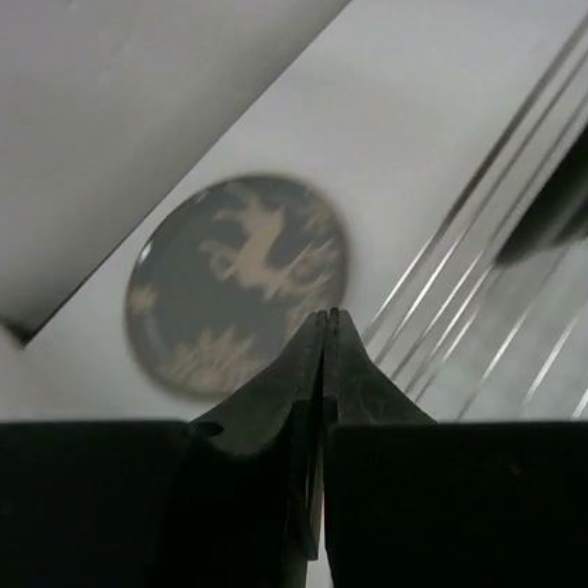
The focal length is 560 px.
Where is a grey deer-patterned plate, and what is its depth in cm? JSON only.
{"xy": [248, 257], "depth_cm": 50.2}
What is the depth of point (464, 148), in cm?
48.9
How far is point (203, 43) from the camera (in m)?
0.559
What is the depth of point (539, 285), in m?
0.415
